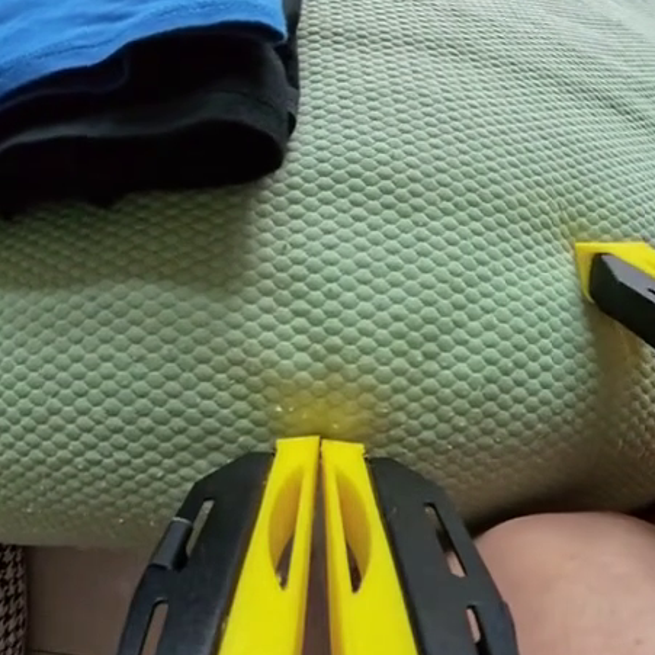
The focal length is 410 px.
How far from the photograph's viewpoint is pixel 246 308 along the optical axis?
18.0cm

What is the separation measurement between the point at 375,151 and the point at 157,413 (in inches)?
6.50

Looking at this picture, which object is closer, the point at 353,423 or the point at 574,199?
the point at 353,423

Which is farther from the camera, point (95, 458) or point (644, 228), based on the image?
point (644, 228)

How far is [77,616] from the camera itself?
500mm

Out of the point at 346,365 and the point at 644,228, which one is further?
the point at 644,228

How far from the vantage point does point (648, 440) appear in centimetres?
18.8

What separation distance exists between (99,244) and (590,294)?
24.0cm

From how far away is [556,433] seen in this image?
0.597 ft

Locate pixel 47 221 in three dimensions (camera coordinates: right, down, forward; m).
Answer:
(-0.140, -0.065, 0.185)

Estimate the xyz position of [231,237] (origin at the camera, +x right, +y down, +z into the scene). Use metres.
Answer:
(-0.043, -0.043, 0.189)

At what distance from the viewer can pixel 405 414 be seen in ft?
0.58

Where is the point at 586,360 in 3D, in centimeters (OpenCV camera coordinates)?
(13.0, 0.8, 18.6)

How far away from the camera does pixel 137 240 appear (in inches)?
7.29

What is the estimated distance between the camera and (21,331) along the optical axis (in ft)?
0.54

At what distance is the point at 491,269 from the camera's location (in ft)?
0.64

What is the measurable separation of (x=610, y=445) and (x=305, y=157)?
0.715ft

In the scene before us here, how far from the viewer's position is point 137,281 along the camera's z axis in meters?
0.18

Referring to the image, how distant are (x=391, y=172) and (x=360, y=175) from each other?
1.5 cm

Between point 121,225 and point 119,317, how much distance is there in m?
0.05

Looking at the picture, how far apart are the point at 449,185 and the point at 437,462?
0.453ft
